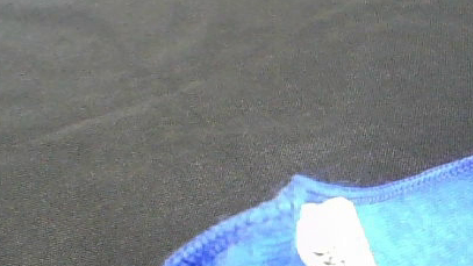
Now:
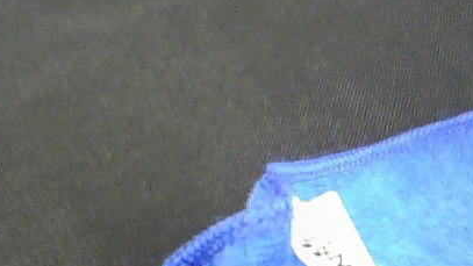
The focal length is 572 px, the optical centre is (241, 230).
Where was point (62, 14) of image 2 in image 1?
[90, 169]
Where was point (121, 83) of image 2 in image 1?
[139, 229]
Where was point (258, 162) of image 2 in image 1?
out of view
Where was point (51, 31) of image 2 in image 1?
[83, 184]
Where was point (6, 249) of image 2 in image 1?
out of view
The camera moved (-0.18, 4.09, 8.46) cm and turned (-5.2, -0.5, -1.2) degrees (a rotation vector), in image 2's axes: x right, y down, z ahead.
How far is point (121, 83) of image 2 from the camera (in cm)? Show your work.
In image 1: (139, 229)
Lens distortion: small
With the camera's turn undone = (139, 229) rotated by (5.2, 0.5, 1.2) degrees = (144, 175)
Parallax in y = 175 - 83 = 92 px
Pixels from centre = 175 - 230 = -55 px
Depth = (focal length × move down - pixels from centre × move ahead) / parallax = (572 × 4.09 - (-55) × 8.46) / 92 = (2339.48 - (-465.3)) / 92 = 2804.78 / 92 = 30.5 cm
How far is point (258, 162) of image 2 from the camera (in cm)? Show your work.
In image 1: out of view, so can't triangulate
Depth ≈ 27.1 cm
